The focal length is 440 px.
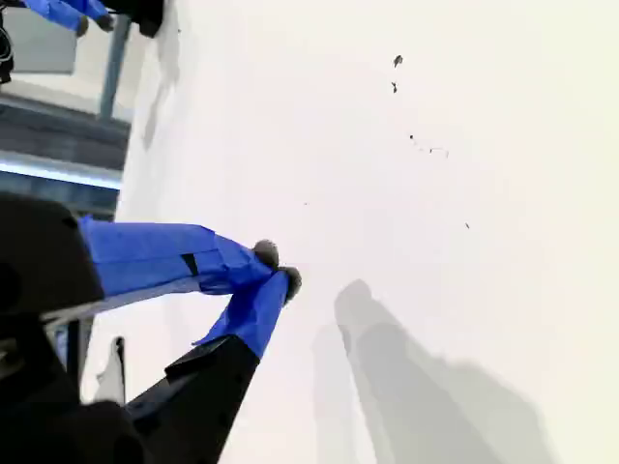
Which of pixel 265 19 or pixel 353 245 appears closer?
pixel 353 245

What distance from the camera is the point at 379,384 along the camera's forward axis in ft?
0.426

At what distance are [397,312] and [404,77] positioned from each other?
0.243 feet

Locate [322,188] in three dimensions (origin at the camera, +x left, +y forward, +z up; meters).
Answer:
(-0.004, 0.172, 0.017)

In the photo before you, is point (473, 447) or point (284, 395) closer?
point (473, 447)

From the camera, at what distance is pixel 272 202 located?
20.7 centimetres

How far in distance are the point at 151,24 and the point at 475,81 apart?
1.753 feet

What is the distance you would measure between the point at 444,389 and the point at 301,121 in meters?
0.128

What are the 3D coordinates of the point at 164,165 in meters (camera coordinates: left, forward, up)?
(0.137, 0.405, 0.061)

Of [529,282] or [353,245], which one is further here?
[353,245]

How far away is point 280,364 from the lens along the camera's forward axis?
0.179m

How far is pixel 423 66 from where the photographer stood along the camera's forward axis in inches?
5.24

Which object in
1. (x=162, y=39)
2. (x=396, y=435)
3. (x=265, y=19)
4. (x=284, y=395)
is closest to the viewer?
(x=396, y=435)

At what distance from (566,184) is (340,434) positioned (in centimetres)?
10.1

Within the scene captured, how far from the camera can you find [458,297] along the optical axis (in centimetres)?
11.0

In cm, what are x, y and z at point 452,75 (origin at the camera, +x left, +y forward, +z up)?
(-3.9, 12.3, 4.3)

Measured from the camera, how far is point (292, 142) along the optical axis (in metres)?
0.199

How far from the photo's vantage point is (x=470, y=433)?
0.102 metres

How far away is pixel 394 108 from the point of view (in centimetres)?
14.2

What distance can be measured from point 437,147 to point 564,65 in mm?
37

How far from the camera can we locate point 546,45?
9.9 cm

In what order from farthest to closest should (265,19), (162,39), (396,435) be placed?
1. (162,39)
2. (265,19)
3. (396,435)

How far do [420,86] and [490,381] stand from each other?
0.085 m
